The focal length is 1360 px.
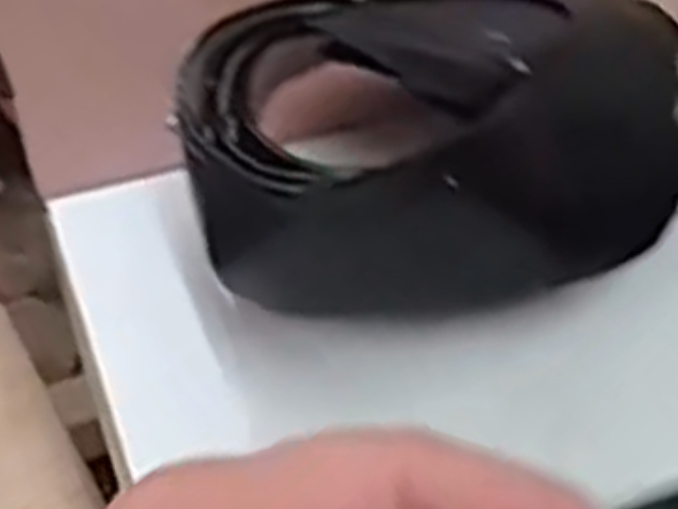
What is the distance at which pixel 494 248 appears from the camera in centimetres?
45.7

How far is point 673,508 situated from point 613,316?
0.273 m

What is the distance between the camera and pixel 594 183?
47.3 cm

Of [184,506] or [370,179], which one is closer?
[184,506]

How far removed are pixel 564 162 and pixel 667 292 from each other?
7.2cm

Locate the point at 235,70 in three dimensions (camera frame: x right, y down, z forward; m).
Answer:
(-0.037, -0.065, 0.481)

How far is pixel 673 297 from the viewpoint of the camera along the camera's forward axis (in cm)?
49.5

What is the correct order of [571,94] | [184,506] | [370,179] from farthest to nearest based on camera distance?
1. [571,94]
2. [370,179]
3. [184,506]

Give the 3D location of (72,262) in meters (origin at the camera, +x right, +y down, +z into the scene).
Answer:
(-0.104, 0.003, 0.524)

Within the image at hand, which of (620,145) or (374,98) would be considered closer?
(620,145)

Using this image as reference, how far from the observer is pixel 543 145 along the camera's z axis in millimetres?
447

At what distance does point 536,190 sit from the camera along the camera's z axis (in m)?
0.452

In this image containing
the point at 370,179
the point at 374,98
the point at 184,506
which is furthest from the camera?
the point at 374,98

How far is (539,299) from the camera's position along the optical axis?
0.480 metres

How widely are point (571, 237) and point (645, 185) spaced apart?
0.042 m

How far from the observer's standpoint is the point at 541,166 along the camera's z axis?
449 mm

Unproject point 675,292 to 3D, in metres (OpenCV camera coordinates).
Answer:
(0.120, 0.014, 0.497)

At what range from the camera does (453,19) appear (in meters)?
0.498

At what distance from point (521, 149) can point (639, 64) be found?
9.2 cm

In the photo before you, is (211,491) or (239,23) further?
(239,23)

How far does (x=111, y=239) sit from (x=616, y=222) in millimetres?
190

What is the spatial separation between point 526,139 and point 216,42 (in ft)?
0.359

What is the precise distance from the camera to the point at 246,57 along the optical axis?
1.586 feet
